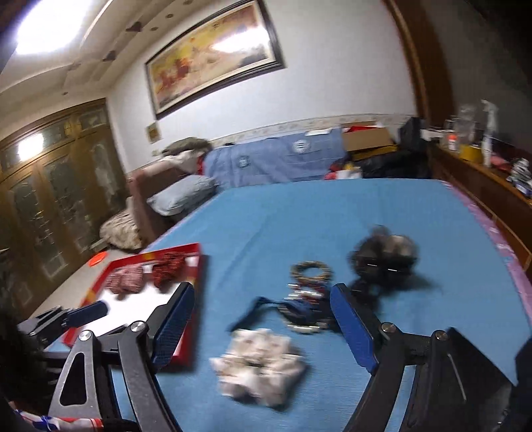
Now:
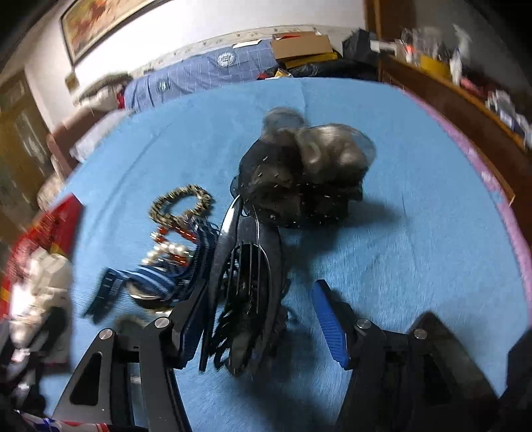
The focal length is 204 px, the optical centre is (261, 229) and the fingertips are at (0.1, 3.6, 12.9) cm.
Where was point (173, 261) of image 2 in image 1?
[308, 300]
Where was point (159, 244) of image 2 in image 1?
[298, 291]
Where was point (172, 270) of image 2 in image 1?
[308, 305]
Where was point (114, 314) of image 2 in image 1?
[256, 329]
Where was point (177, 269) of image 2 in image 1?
[311, 304]
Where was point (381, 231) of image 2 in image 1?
[423, 293]
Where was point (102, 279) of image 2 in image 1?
[256, 303]
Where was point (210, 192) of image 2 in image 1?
[329, 266]
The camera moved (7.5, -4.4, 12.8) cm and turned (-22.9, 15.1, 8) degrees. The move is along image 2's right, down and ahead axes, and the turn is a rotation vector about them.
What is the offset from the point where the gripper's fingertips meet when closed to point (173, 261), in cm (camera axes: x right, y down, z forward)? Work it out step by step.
Match in image 1: (308, 300)
Lens distortion: too large to triangulate
Depth by eye ~ 14.9 cm
Right of the camera ~ -7.0 cm
Down from the camera ~ 2.5 cm
Offset = (right, down, depth) - fingertips = (-7.0, 2.5, 14.9) - (0.1, 3.6, 12.9) = (-7.1, -1.1, 2.0) cm
Between the fingers? no
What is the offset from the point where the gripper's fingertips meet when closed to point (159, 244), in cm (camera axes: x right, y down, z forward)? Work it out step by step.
Match in image 1: (298, 291)
Lens distortion: too large to triangulate
Depth by eye ~ 16.1 cm
Right of the camera ~ -8.9 cm
Down from the camera ~ 1.3 cm
Offset = (right, down, depth) - fingertips = (-8.9, 1.3, 16.1) - (0.1, 3.6, 12.9) = (-9.0, -2.3, 3.2) cm
Between the fingers? no
